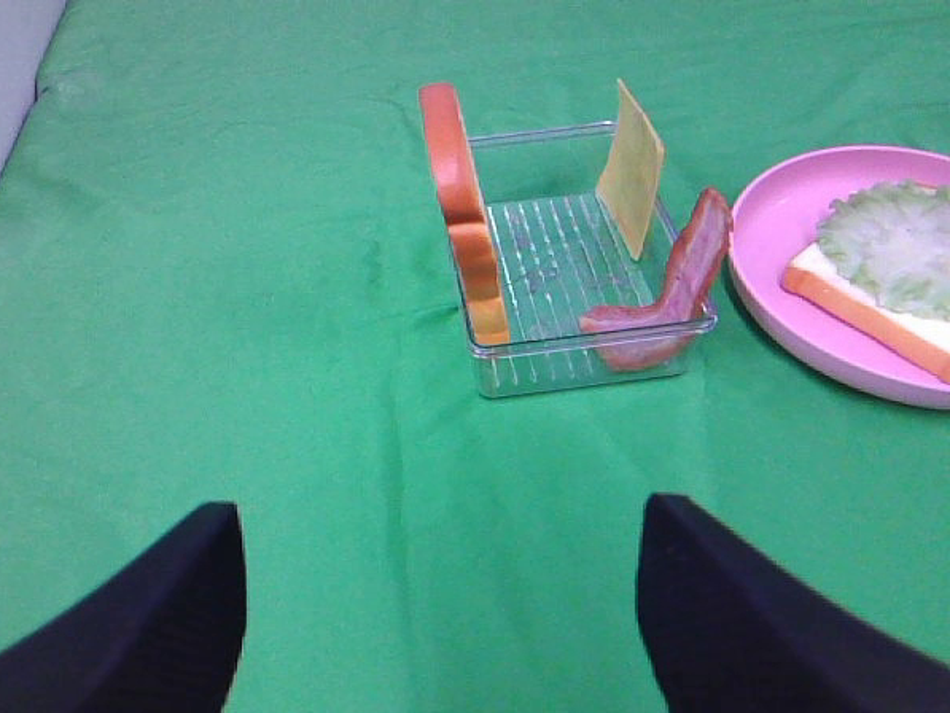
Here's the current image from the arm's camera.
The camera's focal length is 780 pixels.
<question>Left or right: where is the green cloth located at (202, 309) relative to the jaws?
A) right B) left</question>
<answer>B)</answer>
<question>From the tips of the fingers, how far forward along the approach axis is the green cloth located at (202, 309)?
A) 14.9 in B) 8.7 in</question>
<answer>A)</answer>
